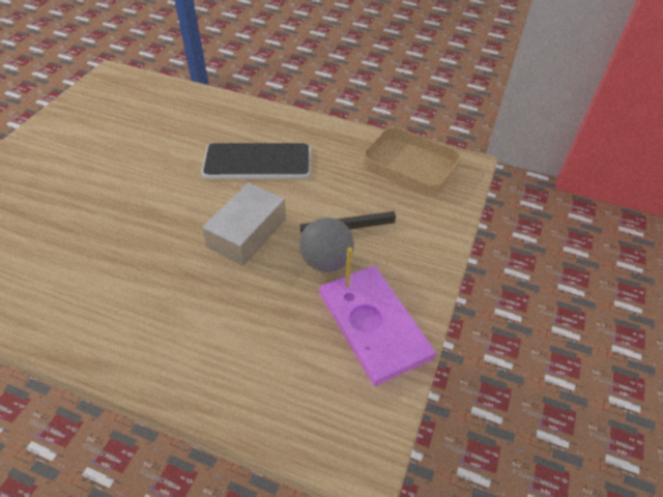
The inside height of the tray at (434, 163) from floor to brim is 2.0 cm.
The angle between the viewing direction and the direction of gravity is 41°.
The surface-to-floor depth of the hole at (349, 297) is 0.6 cm.
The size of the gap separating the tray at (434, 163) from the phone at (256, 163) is 7.9 cm.
